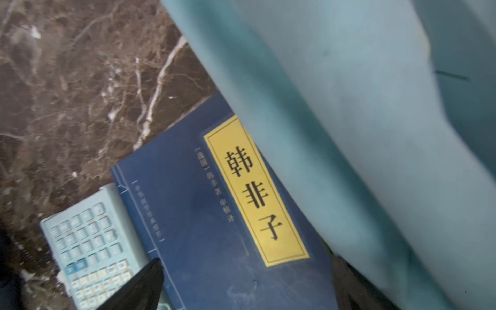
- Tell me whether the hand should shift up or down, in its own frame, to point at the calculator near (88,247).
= down
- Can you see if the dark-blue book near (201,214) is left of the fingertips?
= Yep
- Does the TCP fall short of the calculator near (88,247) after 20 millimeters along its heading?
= Yep
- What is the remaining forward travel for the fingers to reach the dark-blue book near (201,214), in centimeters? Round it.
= 3
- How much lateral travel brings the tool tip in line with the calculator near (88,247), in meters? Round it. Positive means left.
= 0.13
